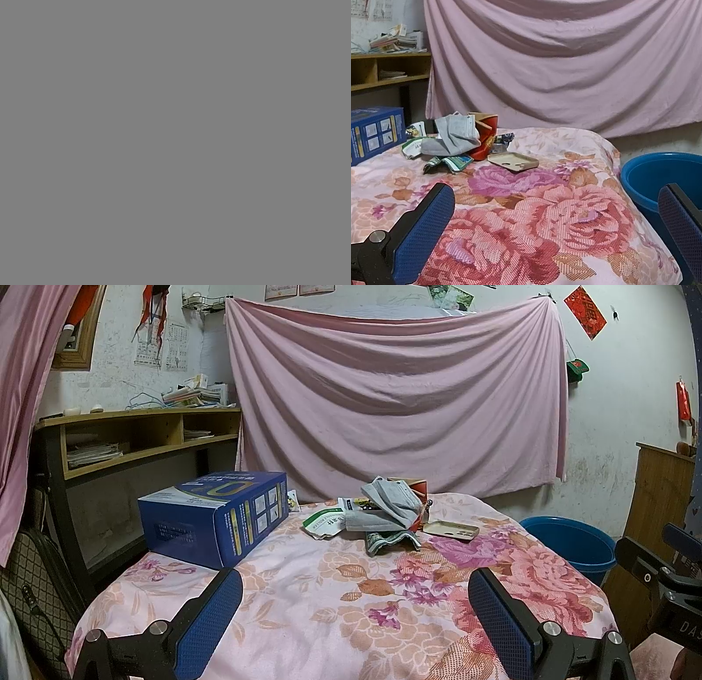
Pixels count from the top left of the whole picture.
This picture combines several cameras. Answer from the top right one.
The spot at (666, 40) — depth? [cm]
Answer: Its depth is about 101 cm.
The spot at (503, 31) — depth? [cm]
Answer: Its depth is about 120 cm.
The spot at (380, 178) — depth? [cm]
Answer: Its depth is about 31 cm.
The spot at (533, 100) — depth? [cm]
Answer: Its depth is about 125 cm.
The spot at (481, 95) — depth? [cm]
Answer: Its depth is about 129 cm.
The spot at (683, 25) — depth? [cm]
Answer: Its depth is about 95 cm.
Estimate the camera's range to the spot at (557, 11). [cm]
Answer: That's 111 cm.
